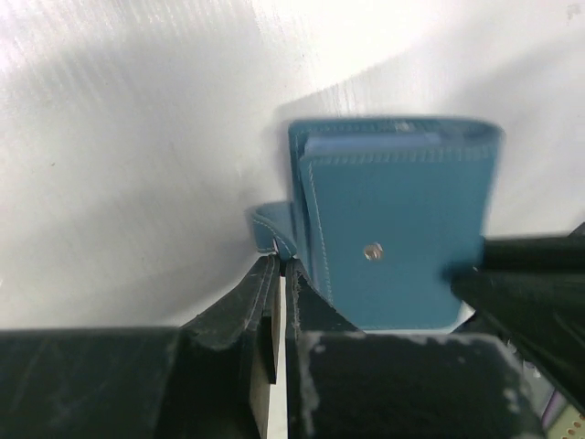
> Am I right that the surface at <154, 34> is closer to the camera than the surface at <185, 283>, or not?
yes
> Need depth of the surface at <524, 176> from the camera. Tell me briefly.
It's about 10.7 inches away.
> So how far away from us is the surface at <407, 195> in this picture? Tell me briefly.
The camera is 5.6 inches from the surface at <407, 195>.
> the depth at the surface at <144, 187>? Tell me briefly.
Approximately 5.2 inches.
